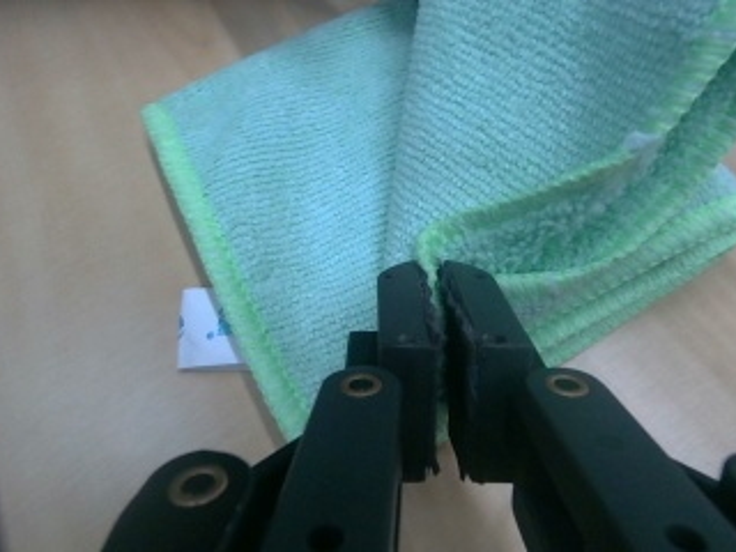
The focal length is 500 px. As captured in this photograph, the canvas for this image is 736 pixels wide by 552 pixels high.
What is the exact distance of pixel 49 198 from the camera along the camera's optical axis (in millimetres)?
155

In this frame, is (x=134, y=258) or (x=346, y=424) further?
(x=134, y=258)

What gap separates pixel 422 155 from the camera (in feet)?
0.37

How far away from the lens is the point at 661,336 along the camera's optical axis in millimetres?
117

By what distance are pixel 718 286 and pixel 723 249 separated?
0.045 ft

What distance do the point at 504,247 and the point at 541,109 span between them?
0.03m

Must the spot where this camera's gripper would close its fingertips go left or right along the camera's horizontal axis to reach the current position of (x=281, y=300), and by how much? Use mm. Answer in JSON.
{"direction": "left", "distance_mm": 32}

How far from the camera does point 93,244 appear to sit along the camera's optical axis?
0.479 feet

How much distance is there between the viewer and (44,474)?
120 millimetres

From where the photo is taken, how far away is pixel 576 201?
0.10 m

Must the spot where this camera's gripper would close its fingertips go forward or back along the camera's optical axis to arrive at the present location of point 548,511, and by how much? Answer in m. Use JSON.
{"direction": "back", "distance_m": 0.050}

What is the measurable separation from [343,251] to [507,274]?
3.8cm

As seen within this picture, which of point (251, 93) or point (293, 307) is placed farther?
point (251, 93)

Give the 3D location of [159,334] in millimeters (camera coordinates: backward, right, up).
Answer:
(-132, -54, -15)

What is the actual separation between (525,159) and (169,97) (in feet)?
0.38

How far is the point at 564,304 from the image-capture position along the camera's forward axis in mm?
97

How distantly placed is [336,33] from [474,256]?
10.1 centimetres

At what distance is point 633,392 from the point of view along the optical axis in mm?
112

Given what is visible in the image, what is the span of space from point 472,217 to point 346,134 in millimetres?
55

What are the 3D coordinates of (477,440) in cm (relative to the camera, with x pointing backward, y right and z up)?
(-7.5, 1.7, -2.5)

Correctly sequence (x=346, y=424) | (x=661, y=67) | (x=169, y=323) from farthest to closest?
(x=169, y=323) → (x=661, y=67) → (x=346, y=424)

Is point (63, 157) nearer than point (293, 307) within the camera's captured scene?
No

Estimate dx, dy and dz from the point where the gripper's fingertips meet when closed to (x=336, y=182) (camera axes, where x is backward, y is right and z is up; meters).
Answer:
(-0.020, -0.021, 0.031)

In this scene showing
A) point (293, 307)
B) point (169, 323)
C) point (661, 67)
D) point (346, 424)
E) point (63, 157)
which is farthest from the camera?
point (63, 157)

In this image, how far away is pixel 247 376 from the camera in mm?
114

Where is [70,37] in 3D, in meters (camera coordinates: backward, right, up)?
(-0.186, -0.109, 0.087)

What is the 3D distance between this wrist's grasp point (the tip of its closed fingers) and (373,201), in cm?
3.2
